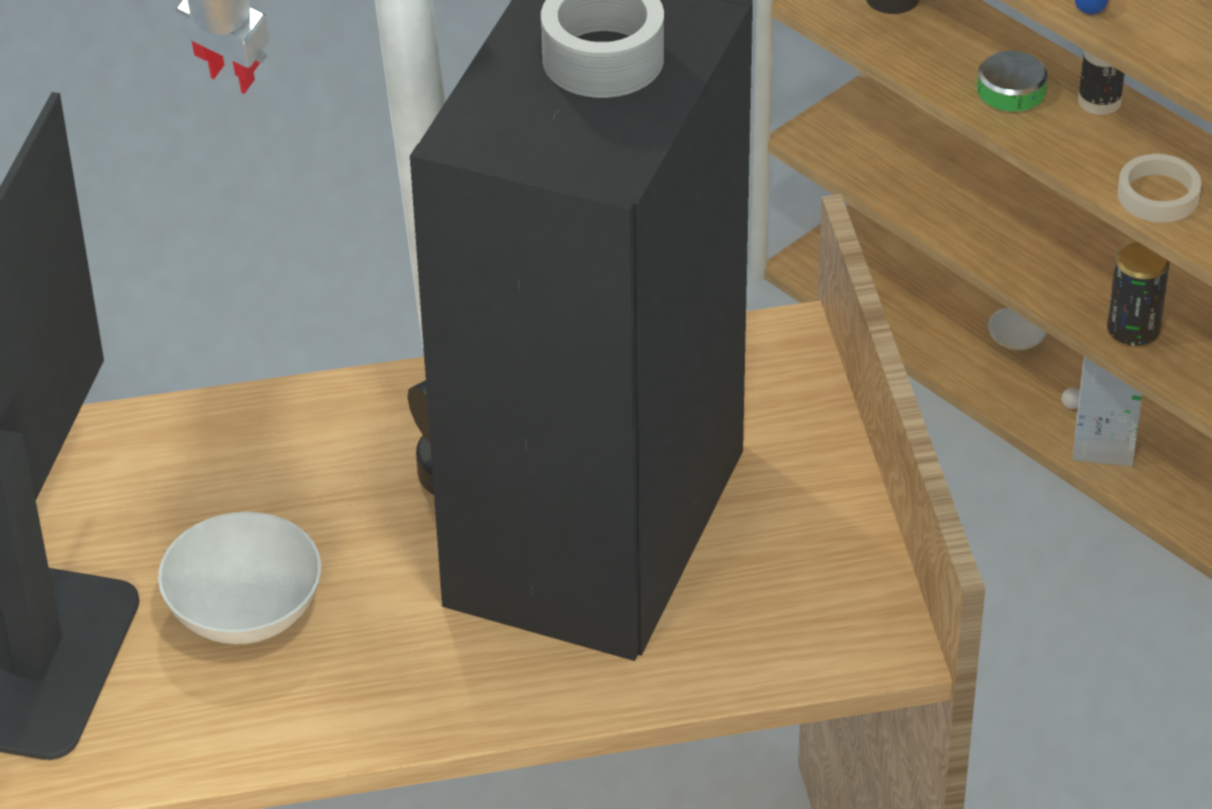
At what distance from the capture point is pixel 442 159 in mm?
2774

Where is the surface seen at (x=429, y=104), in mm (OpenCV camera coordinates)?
(-157, -266, 2980)

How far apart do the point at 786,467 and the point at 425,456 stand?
1.161 feet

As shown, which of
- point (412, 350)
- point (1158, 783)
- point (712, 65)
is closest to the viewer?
point (712, 65)

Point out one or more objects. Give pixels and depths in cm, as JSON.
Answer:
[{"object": "bowl", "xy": [240, 576], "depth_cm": 319.5}]

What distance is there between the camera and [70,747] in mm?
3046

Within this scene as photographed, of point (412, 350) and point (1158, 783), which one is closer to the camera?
point (1158, 783)

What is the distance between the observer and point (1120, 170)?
4.048 m

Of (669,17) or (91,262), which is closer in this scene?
(669,17)

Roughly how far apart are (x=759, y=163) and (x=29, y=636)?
167.6 cm

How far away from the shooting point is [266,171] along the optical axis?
479.4 cm

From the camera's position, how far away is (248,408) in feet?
11.037

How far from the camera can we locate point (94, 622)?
124.01 inches

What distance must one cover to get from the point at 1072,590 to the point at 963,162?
600 millimetres

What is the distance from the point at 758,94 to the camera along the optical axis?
4.387 meters

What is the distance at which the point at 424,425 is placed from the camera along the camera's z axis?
3.227 m

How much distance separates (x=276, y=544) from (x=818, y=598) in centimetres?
51.6

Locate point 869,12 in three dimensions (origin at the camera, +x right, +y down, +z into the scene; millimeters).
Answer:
(335, -498, 4272)
